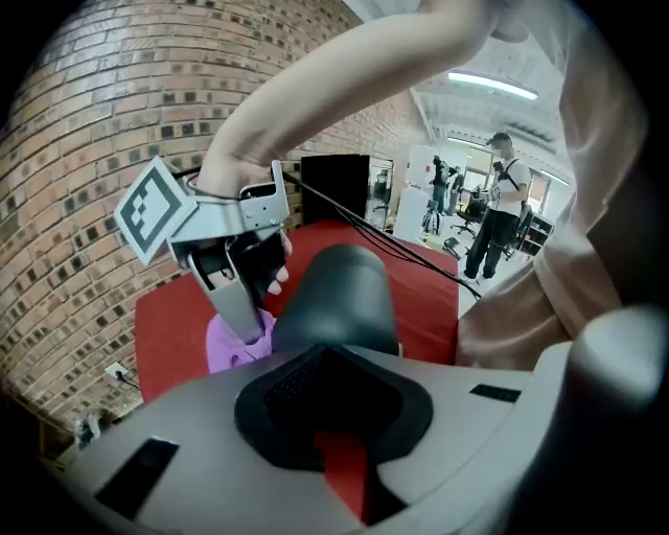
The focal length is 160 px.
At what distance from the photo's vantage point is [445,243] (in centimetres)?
221.5

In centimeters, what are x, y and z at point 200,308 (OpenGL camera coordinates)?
(-26.8, -9.8, -26.8)

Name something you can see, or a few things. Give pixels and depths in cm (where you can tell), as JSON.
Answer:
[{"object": "person", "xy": [496, 214]}, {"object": "cloth", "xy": [235, 340], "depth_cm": 13.3}]

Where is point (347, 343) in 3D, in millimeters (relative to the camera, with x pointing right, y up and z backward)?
(13, -56, -101)

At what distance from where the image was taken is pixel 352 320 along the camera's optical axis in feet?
0.342

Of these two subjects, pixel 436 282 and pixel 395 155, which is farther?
pixel 395 155

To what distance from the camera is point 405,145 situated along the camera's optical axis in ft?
7.032

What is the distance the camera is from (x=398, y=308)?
29.7 centimetres

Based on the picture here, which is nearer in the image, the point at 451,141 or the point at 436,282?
the point at 436,282

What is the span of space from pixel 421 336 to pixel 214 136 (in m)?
0.880

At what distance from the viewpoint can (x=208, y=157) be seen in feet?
0.358

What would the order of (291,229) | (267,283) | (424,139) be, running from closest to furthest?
(267,283) < (291,229) < (424,139)

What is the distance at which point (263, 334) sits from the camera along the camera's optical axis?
0.463ft

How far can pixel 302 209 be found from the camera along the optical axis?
945mm

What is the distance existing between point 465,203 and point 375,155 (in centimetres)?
399.8

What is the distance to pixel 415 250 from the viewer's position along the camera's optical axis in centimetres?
52.0

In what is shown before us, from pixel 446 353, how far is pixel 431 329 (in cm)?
5.3

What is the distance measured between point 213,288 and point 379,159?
817 millimetres
